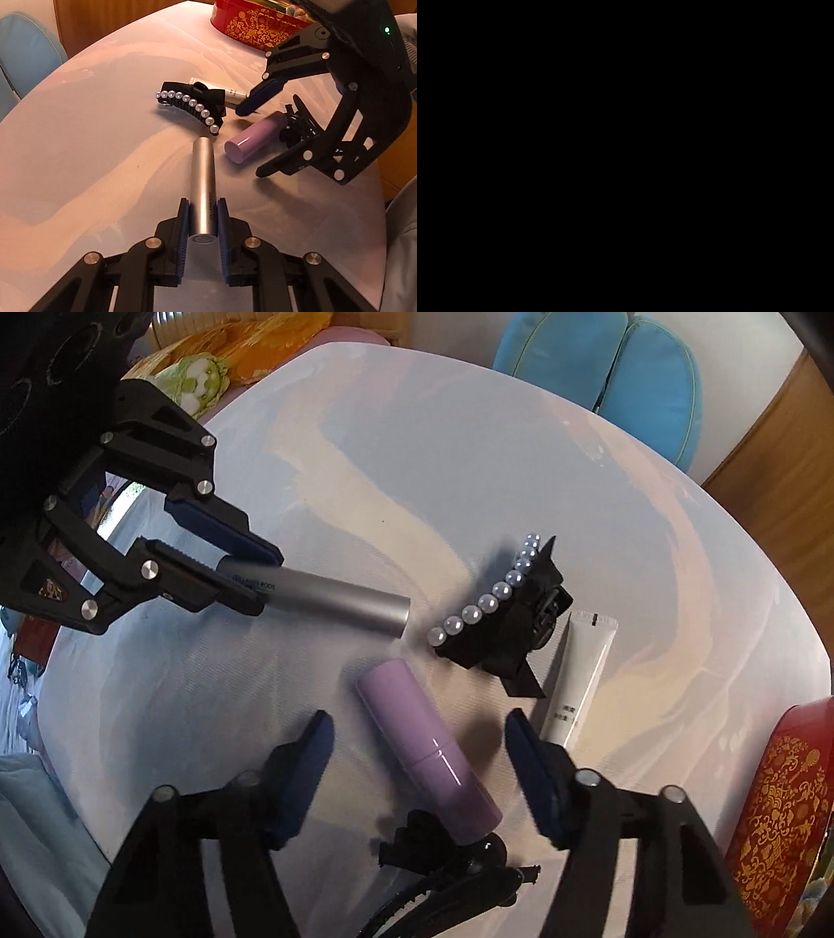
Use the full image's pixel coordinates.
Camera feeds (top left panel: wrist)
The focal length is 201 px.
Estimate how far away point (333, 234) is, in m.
0.143
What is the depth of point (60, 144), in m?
0.153
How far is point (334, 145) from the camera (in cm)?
11.0
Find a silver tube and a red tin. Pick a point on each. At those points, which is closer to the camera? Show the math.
Silver tube: pixel (203, 183), depth ~ 12.8 cm
Red tin: pixel (253, 24), depth ~ 28.6 cm
Compare the depths: 12.8 < 28.6
Closer to the camera: silver tube
